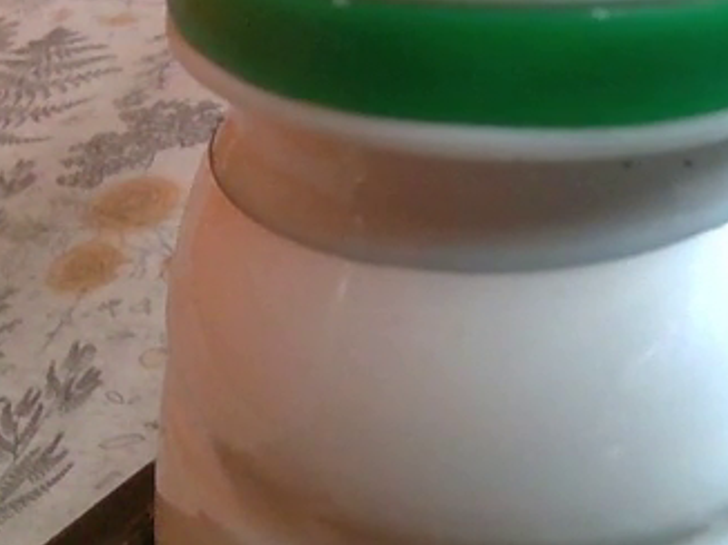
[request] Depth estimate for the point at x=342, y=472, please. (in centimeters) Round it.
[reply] 6
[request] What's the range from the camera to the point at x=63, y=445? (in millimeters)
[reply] 281
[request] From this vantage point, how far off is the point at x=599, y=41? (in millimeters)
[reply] 47
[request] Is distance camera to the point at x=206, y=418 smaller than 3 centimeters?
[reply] Nope.
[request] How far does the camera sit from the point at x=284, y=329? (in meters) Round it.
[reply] 0.06
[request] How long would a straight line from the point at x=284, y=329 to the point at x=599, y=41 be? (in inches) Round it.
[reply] 1
